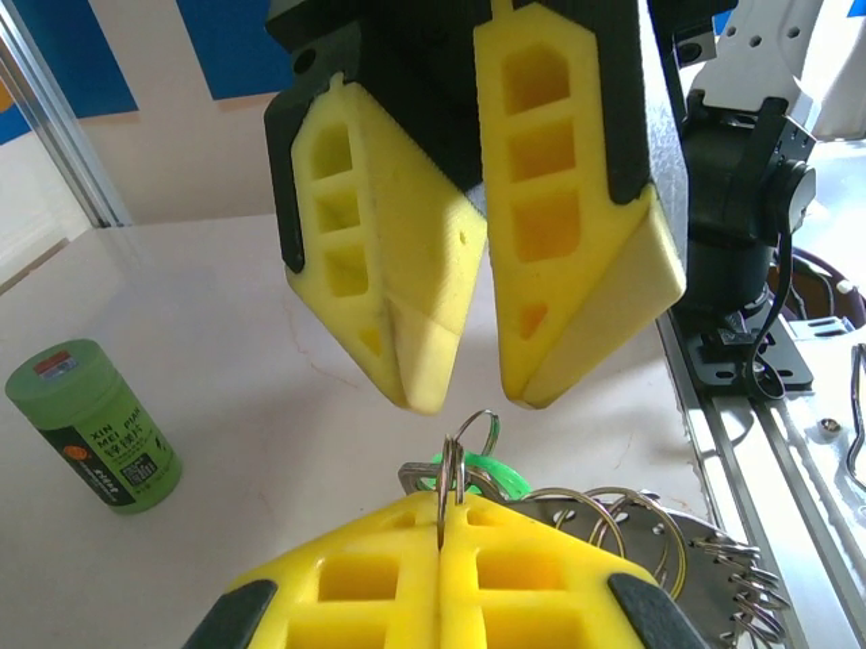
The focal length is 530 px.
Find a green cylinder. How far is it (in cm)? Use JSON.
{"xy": [73, 395], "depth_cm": 28.4}
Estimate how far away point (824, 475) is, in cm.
28.6
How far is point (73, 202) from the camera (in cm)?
76.4
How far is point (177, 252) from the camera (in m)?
0.64
